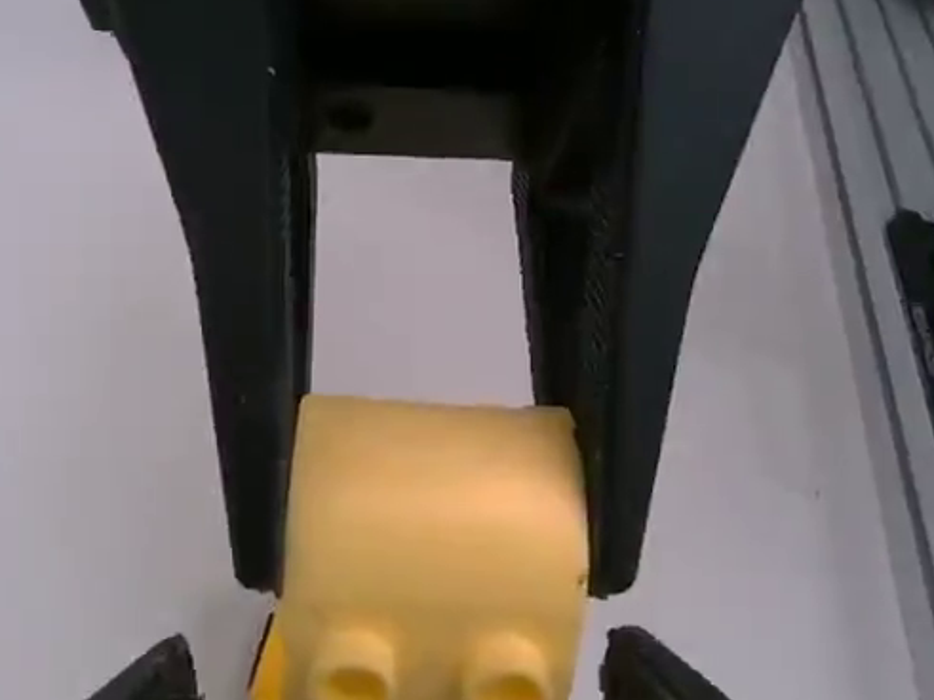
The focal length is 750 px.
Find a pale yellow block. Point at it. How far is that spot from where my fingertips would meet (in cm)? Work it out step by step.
Where the fingertips would meet: pixel (404, 672), depth ≈ 9.5 cm
Pale yellow block: pixel (432, 605), depth ≈ 7.5 cm
Ahead = object depth − fingertip depth = 7.5 − 9.5 = -2.0 cm
Right of the fingertips ≈ 0.3 cm
Down from the fingertips ≈ -1.4 cm
Straight-line distance = √(ahead² + right² + down²) = √((-2.0)² + 0.3² + (-1.4)²) = 2.5 cm
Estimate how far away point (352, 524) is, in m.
0.075
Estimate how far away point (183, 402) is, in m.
0.328
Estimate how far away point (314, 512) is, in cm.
7.5
